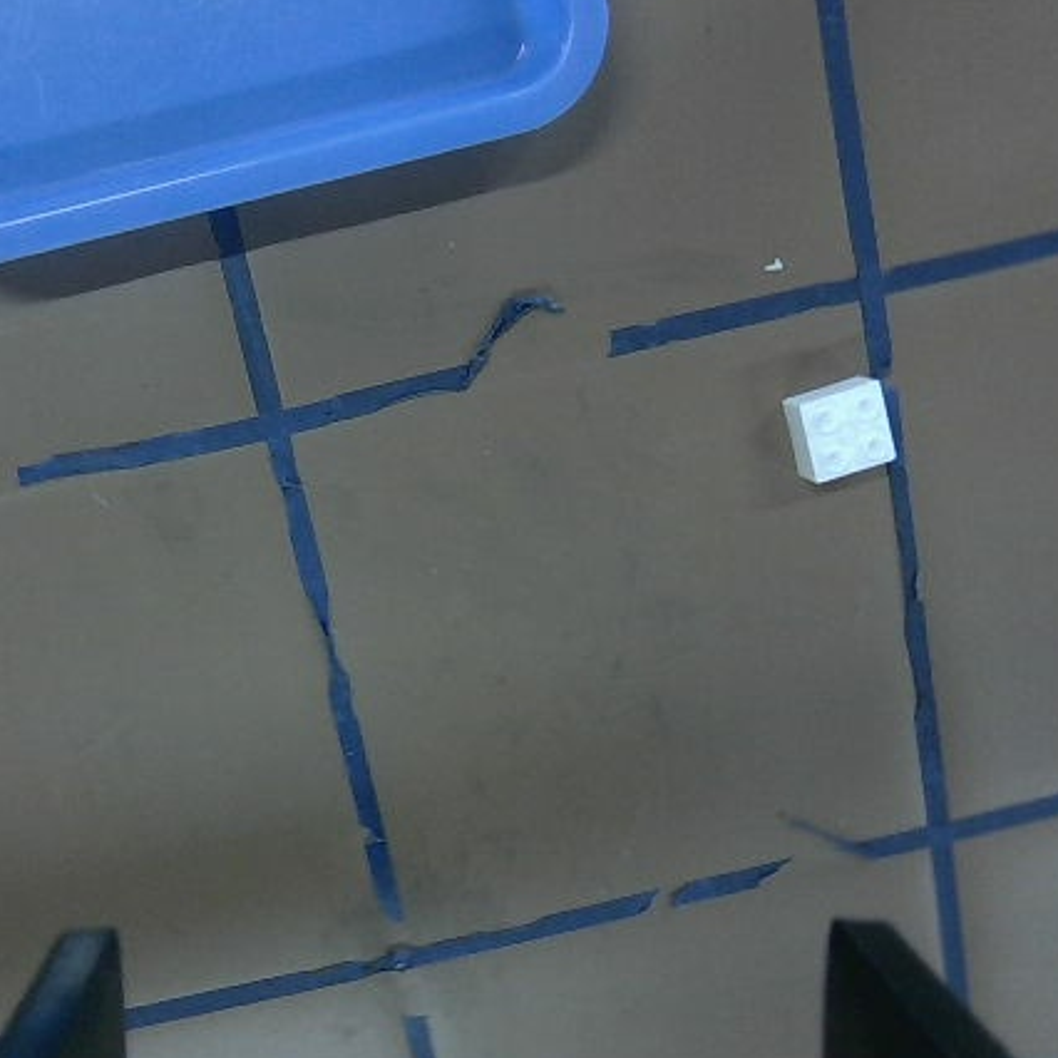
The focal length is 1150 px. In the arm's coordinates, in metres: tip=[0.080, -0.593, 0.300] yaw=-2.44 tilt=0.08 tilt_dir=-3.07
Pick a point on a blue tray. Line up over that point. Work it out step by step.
Blue tray: at (43, 95)
Spot straight below the gripper: (372, 573)
Error right in the image ≈ -0.115 m
Error up in the image ≈ 0.181 m
Image right, in the arm's axes = (cos(yaw), sin(yaw)) = (cos(-2.44), sin(-2.44)) = (-0.764, -0.645)
Image up, in the arm's axes = (-sin(yaw), cos(yaw)) = (0.645, -0.764)
Move = error right × image right + error up × image up = -0.115 × (-0.764, -0.645) + 0.181 × (0.645, -0.764) = (0.205, -0.064) m
New position = tip + move = (0.080, -0.593) + (0.205, -0.064) = (0.285, -0.657) m
Distance to move = √(0.205² + (-0.064)²) = 0.215 m
Already lined up (within 0.02 m)? 0.215 ≥ 0.02, so no
